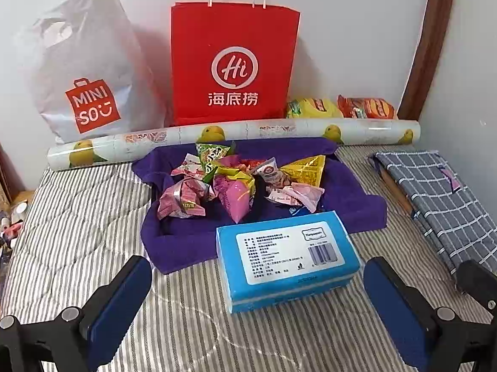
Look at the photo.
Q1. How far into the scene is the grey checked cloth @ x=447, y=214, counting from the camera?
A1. 0.401 m

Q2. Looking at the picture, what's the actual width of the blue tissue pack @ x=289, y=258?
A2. 0.097 m

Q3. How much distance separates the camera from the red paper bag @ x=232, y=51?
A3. 0.417 m

